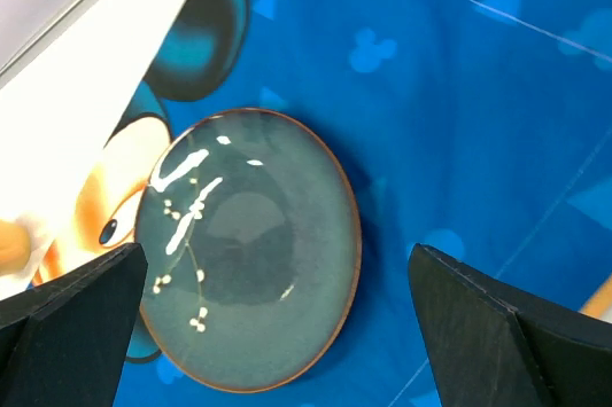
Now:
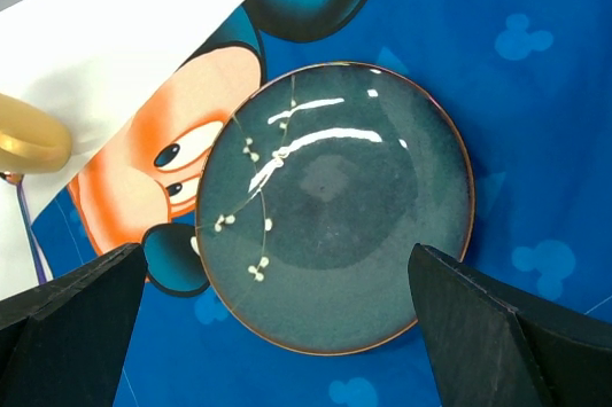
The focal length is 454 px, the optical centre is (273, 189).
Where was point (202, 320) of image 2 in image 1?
[164, 380]
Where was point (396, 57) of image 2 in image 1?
[275, 94]
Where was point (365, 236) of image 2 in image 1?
[282, 267]
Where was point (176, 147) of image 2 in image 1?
[114, 222]
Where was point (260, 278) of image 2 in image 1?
[201, 328]
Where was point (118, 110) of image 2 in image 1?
[62, 200]
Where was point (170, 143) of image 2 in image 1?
[109, 220]
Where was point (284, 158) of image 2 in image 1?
[201, 210]
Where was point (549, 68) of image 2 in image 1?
[400, 71]
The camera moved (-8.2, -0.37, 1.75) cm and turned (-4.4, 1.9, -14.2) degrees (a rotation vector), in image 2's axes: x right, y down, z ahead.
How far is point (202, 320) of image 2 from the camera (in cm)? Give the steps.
Match in image 1: (164, 380)
Lens distortion: small
Corrected for the turn = (164, 380) rotated by (4.4, -1.9, 14.2) degrees = (112, 309)
Parallax in x = 112 − 202 = -90 px
Pixels from centre = 112 − 273 = -161 px
Depth = (focal length × move right − pixels from centre × move ahead) / parallax = (454 × (-8.2) − (-161) × 1.75) / (-90) = (-3722.8 − (-281.75)) / (-90) = -3441.05 / (-90) = 38.2 cm
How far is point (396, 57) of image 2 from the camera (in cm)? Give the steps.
Match in image 1: (275, 94)
Lens distortion: small
Corrected for the turn = (275, 94) rotated by (4.4, -1.9, 14.2) degrees = (288, 59)
Parallax in x = 288 − 396 = -108 px
Pixels from centre = 288 − 273 = 15 px
Depth = (focal length × move right − pixels from centre × move ahead) / parallax = (454 × (-8.2) − 15 × 1.75) / (-108) = (-3722.8 − 26.25) / (-108) = -3749.05 / (-108) = 34.7 cm
